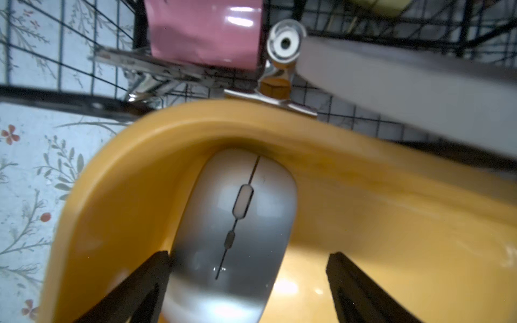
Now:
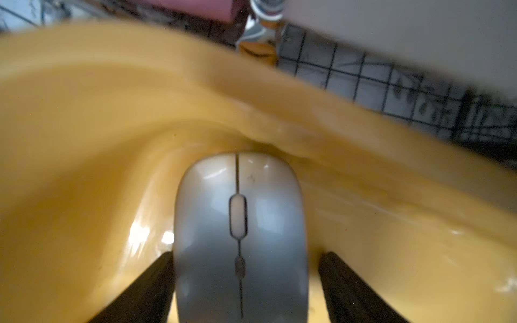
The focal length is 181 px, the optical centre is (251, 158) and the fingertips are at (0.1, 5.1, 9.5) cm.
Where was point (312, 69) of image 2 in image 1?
[317, 92]
